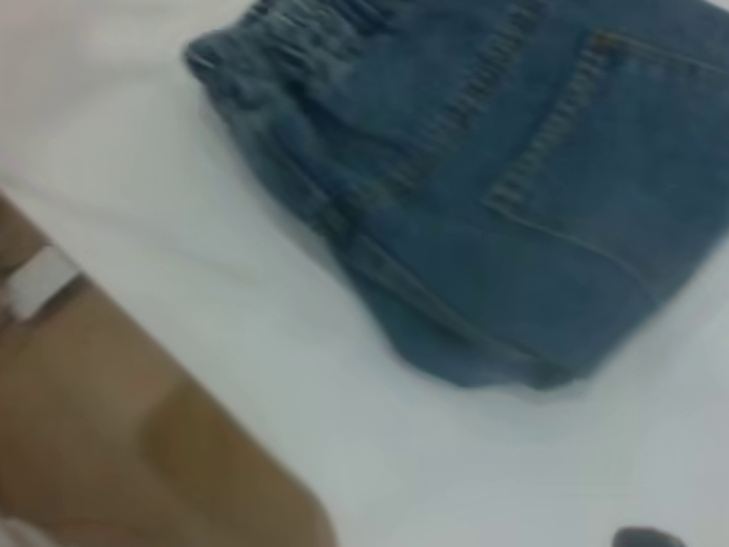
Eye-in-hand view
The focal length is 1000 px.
Does the pants at column 526, row 141 fall at a range of less than 100 centimeters from the camera? Yes or no? Answer: Yes.
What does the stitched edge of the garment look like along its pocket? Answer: A raised, lighter seam line
Compute the depth of the point at column 726, row 380 in camera coordinates. Answer: 47.1 centimeters.
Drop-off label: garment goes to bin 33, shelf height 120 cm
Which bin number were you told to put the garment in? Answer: The garment goes to bin 33.
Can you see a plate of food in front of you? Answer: No, there isn't one.
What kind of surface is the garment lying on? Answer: A smooth white tabletop
